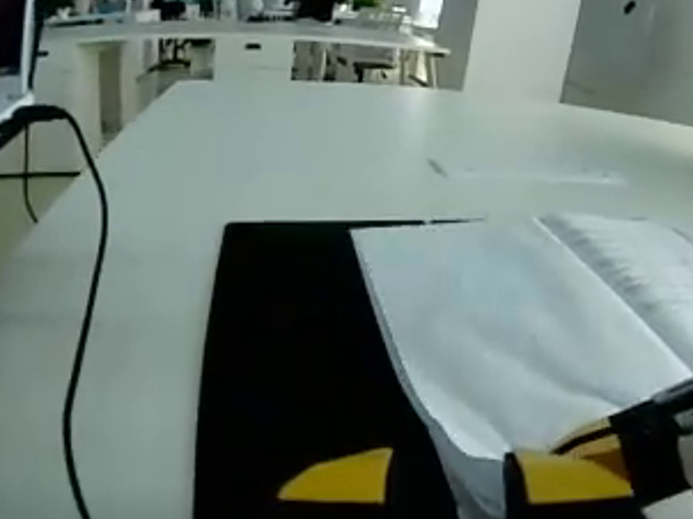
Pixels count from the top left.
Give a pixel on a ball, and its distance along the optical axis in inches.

Not in frame.

